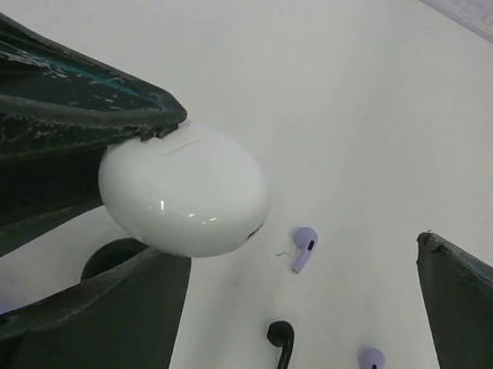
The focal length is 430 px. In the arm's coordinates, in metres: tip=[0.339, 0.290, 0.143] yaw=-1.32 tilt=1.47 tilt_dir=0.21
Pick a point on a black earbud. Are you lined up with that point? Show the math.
Black earbud: pixel (280, 334)
Where the gripper would land if lowered straight down: (221, 333)
Error right in the picture: about 0.033 m
Error up in the picture: about 0.001 m
Picture right, in the arm's axes = (cos(yaw), sin(yaw)) = (cos(-1.32), sin(-1.32)) = (0.248, -0.969)
Picture up, in the arm's axes = (-sin(yaw), cos(yaw)) = (0.969, 0.248)
Move = error right * picture right + error up * picture up = 0.033 * (0.248, -0.969) + 0.001 * (0.969, 0.248) = (0.009, -0.032) m
Goal = tip + move = (0.339, 0.290) + (0.009, -0.032) = (0.348, 0.258) m
Length of the move = sqrt(0.009^2 + (-0.032)^2) = 0.033 m
Lined up (within 0.02 m)? 0.033 >= 0.02, so no
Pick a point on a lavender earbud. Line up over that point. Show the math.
Lavender earbud: pixel (371, 359)
Where the gripper would land if lowered straight down: (221, 333)
Error right in the picture: about 0.095 m
Error up in the picture: about -0.009 m
Picture right, in the arm's axes = (cos(yaw), sin(yaw)) = (cos(-1.32), sin(-1.32)) = (0.248, -0.969)
Picture up, in the arm's axes = (-sin(yaw), cos(yaw)) = (0.969, 0.248)
Move = error right * picture right + error up * picture up = 0.095 * (0.248, -0.969) + (-0.009) * (0.969, 0.248) = (0.015, -0.094) m
Goal = tip + move = (0.339, 0.290) + (0.015, -0.094) = (0.354, 0.196) m
Length of the move = sqrt(0.015^2 + (-0.094)^2) = 0.095 m
Lined up before moving (within 0.02 m)? 0.095 >= 0.02, so no
